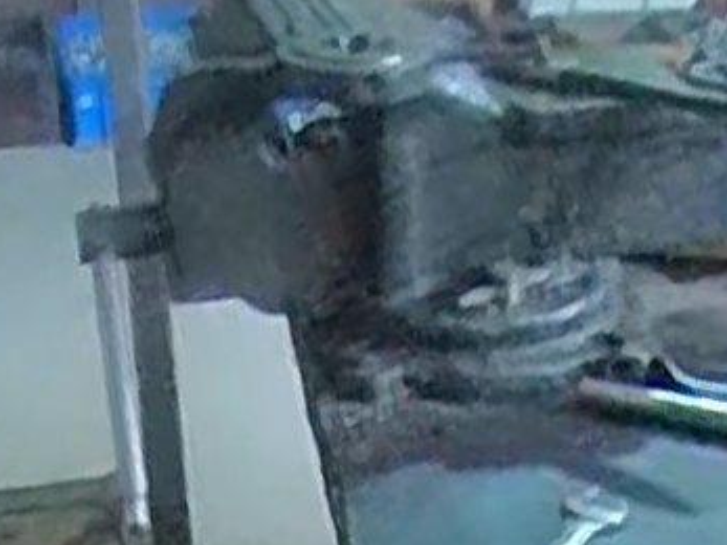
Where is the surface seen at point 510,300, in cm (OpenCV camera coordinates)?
(7.9, 1.5, 89.0)

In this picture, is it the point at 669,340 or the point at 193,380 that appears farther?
the point at 193,380

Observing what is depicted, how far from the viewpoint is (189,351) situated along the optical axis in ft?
4.26

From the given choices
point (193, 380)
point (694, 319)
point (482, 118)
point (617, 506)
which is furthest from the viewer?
point (193, 380)

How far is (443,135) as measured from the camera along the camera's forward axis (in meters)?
0.86

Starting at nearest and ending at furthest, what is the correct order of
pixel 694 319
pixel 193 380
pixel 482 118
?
pixel 482 118
pixel 694 319
pixel 193 380

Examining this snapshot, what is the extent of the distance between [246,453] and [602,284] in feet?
1.71

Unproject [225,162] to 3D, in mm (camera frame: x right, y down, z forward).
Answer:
(-72, -58, 861)

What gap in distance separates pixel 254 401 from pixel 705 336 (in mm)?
467

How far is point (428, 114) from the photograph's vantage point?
851 millimetres

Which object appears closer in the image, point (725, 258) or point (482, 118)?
point (482, 118)

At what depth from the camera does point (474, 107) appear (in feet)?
2.82

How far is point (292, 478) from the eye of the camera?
1.34m

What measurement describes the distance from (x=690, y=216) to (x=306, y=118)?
0.789 ft

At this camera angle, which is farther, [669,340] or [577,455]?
[669,340]

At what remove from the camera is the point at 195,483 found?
4.585 feet

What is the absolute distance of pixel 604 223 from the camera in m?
0.92

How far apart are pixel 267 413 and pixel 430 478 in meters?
0.53

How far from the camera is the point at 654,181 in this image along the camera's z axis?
91.1 centimetres

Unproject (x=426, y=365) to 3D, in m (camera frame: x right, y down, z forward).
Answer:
(0.033, 0.049, 0.873)

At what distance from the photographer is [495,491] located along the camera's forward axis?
79.3cm

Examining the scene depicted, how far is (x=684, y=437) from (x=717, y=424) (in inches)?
0.76

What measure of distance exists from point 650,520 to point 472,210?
0.702 feet
